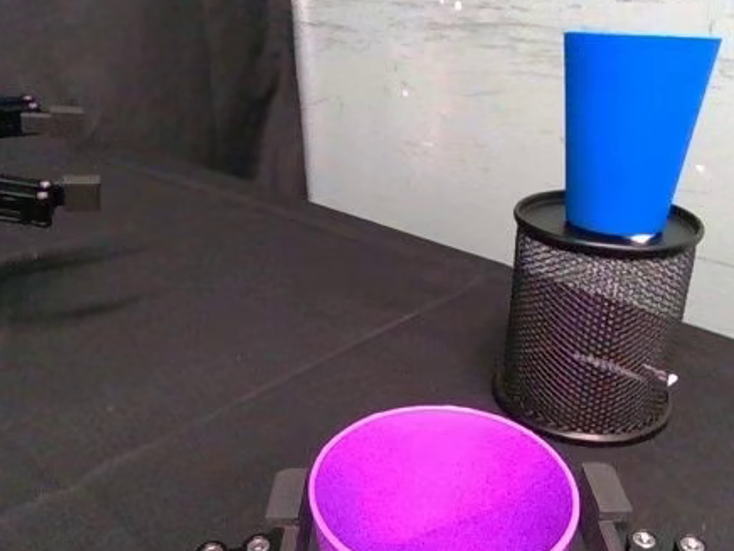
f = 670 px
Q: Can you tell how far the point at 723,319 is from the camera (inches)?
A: 26.3 inches.
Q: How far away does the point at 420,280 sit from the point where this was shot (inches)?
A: 18.9 inches.
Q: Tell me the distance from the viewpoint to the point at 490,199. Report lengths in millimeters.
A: 849 millimeters.
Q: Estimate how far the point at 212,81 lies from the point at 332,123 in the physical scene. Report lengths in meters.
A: 0.191 meters.
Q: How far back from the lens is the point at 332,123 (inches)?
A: 40.9 inches.
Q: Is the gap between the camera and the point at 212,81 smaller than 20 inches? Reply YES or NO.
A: NO.
